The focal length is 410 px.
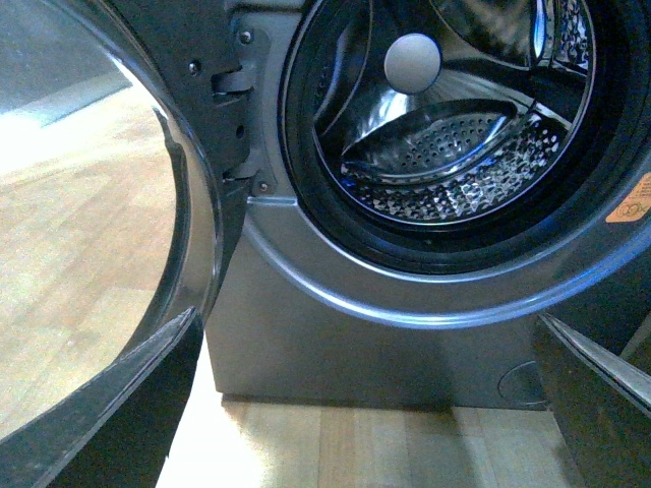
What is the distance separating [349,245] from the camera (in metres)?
0.502

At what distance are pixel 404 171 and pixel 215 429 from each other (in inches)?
24.57

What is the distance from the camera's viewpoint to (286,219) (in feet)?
1.548

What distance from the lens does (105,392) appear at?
0.227ft

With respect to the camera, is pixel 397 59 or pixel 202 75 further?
pixel 397 59

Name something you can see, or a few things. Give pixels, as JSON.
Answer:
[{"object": "washing machine", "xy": [336, 345]}]

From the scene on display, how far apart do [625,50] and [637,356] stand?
1.473ft

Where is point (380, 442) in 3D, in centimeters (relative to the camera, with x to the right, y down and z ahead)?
(8.8, 30.4, 63.3)

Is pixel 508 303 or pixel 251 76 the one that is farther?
pixel 508 303

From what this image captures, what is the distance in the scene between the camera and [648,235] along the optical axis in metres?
0.447

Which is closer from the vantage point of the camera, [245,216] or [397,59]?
[245,216]

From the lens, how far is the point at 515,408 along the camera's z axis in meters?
0.668

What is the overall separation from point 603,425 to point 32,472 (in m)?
0.096

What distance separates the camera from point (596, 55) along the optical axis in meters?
0.407

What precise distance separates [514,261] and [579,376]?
0.456 metres

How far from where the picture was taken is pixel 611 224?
17.76 inches

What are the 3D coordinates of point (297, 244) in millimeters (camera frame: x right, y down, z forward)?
(-33, -6, 492)

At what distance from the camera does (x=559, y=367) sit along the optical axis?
8.8cm
